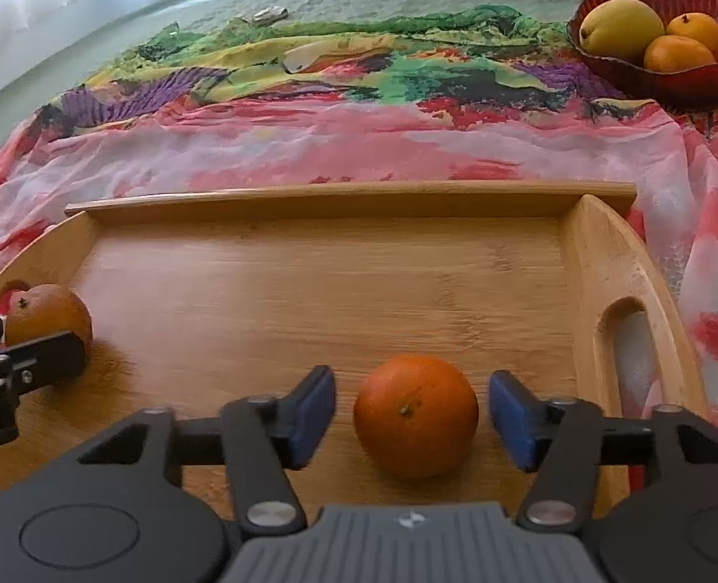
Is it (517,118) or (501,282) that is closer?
(501,282)

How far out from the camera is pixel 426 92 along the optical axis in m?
0.370

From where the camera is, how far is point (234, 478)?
0.230ft

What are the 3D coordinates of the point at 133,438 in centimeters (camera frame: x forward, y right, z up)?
(8.2, -4.4, -2.8)

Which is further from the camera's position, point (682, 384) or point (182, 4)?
point (182, 4)

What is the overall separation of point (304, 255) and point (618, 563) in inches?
8.43

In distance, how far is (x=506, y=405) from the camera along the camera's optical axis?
0.111 meters

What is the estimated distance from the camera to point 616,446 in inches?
3.13

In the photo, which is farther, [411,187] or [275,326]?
[411,187]

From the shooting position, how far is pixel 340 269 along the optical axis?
0.761 ft

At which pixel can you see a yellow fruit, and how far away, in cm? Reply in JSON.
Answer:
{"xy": [621, 29], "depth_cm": 31.8}

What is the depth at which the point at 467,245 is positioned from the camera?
22.7cm

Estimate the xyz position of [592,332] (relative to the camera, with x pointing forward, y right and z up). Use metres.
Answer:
(0.170, 0.090, -0.017)

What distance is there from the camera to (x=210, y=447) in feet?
0.298

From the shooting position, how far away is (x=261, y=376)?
199mm

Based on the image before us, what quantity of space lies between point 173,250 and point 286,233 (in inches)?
2.87

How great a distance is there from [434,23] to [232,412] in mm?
535

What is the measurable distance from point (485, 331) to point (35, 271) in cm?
27.4
